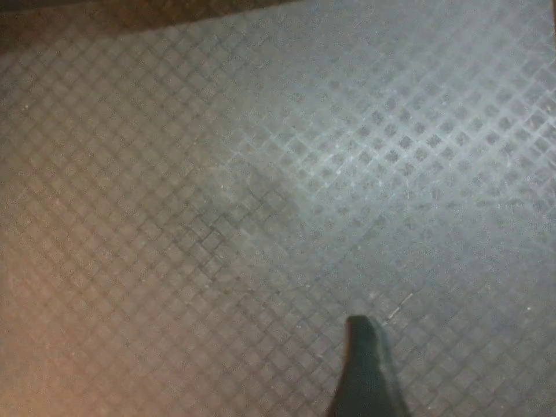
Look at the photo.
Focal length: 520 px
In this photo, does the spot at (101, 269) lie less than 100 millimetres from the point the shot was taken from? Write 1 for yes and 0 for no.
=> 0
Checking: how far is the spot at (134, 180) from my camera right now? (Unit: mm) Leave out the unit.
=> 307
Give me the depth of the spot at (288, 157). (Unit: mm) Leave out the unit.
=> 293
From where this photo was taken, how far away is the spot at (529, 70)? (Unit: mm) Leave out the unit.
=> 274
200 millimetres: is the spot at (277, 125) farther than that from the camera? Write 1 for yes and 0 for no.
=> 1
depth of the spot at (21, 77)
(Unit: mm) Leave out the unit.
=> 327
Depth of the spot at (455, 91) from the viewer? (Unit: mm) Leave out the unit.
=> 281
